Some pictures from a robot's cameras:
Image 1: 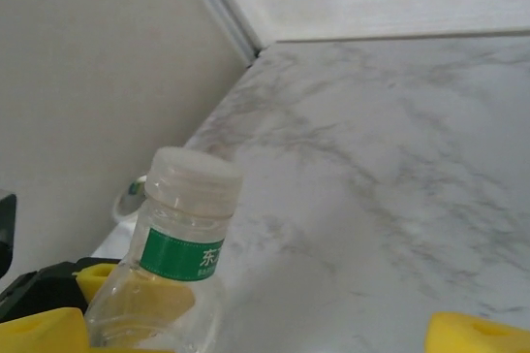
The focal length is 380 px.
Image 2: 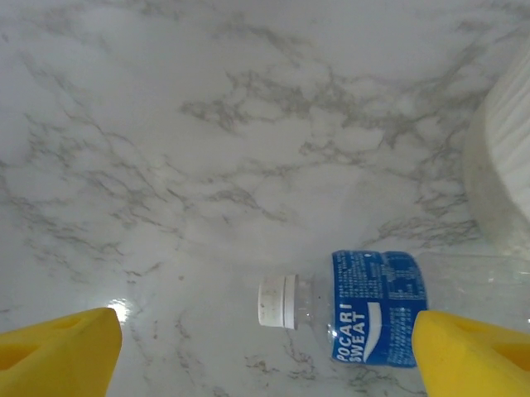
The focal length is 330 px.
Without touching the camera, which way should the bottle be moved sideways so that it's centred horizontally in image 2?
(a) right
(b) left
b
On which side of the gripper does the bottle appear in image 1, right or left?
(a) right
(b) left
b
